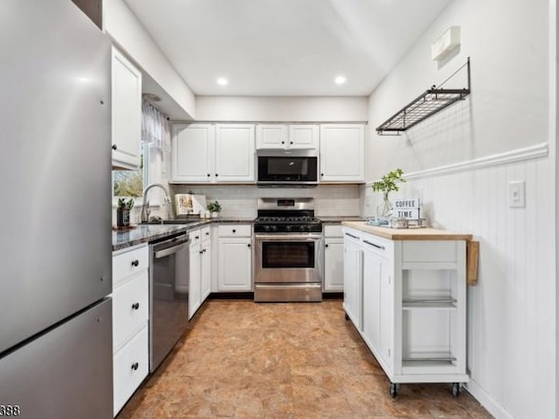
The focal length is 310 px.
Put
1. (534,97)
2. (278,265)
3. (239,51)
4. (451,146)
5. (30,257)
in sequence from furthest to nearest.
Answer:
(278,265)
(239,51)
(451,146)
(534,97)
(30,257)

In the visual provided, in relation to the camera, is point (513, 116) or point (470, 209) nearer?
point (513, 116)

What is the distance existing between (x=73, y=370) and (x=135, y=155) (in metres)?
1.72

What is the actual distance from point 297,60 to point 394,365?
267cm

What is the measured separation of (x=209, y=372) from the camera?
207 centimetres

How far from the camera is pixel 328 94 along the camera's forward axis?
3885mm

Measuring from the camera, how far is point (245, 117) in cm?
392

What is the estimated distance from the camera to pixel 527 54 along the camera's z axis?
1.41m

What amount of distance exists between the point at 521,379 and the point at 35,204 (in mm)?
2023

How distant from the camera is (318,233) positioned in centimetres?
358

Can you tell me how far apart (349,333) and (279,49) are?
2.60 m

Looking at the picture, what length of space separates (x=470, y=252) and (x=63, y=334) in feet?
6.25

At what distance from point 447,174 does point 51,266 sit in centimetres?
215

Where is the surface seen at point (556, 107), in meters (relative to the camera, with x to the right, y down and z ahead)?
(1.14, -0.42, 1.25)

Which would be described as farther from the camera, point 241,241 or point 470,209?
point 241,241

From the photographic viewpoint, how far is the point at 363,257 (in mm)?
2353

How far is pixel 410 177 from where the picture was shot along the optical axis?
2592 mm

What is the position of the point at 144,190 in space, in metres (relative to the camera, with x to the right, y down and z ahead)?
(-1.42, -0.20, 3.23)

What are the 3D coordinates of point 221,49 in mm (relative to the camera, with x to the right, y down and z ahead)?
(-514, -1431, 2742)

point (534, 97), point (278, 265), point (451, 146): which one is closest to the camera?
point (534, 97)

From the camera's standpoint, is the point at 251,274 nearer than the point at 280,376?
No

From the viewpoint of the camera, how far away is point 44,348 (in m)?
0.80

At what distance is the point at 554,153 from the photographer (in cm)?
126
